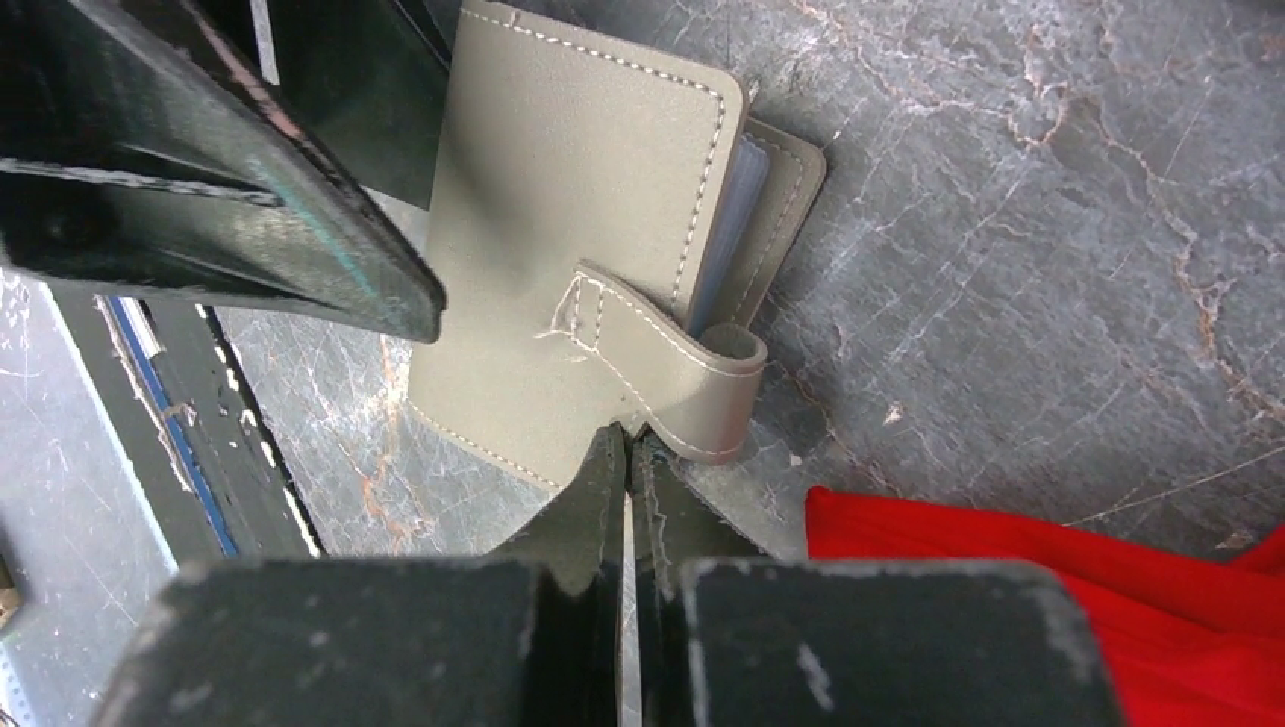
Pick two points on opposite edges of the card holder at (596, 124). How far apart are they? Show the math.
Physical size ≈ 9.7 cm
Opposite edges: (528, 477), (655, 50)
Size in the image = √((655 − 528)² + (477 − 50)²) = 445 px
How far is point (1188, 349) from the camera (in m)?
0.108
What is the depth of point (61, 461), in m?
0.370
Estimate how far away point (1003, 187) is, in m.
0.117
